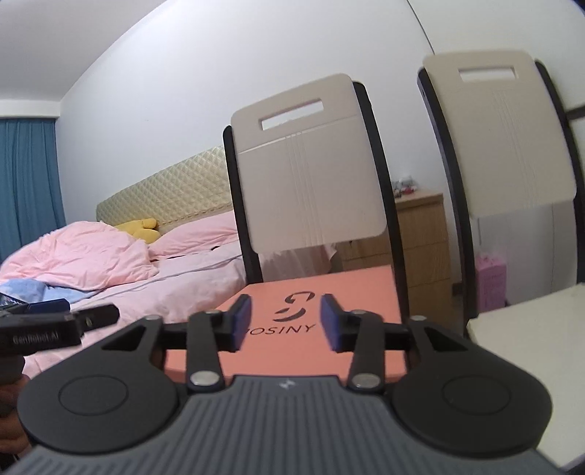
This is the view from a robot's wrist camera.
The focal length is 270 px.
**Question:** Report the depth difference of point column 200, row 107 with respect to the wooden dresser near column 417, row 234.
(A) 16.3 centimetres
(B) 67.1 centimetres
(C) 26.1 centimetres
(D) 41.8 centimetres
**Answer:** B

**Question:** What's the distance to the pink bag near column 492, row 281 from the camera position?
(A) 86.4 centimetres
(B) 165.0 centimetres
**Answer:** A

**Question:** Which object lies further away from the lens, point column 501, row 234 or point column 152, row 223?
(A) point column 152, row 223
(B) point column 501, row 234
**Answer:** A

**Question:** What is the direct line distance between point column 200, row 107 and point column 281, row 79?
(A) 37.8 centimetres
(B) 55.0 centimetres
**Answer:** B

**Question:** How far back from the lens is point column 109, row 161?
(A) 188.1 centimetres
(B) 391.6 centimetres
**Answer:** A

